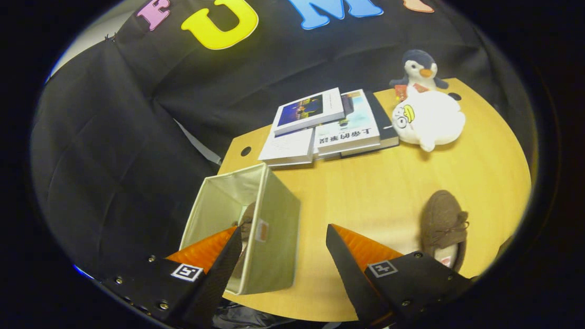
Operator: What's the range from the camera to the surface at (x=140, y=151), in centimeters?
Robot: 64.6 centimeters
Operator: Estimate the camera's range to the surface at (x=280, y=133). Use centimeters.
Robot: 54.4 centimeters
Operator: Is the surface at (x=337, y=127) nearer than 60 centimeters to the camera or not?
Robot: Yes
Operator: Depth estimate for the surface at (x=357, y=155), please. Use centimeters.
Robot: 43.9 centimeters
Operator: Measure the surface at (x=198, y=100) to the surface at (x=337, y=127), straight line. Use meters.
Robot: 0.737 meters
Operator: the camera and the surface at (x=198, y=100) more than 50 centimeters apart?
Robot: Yes
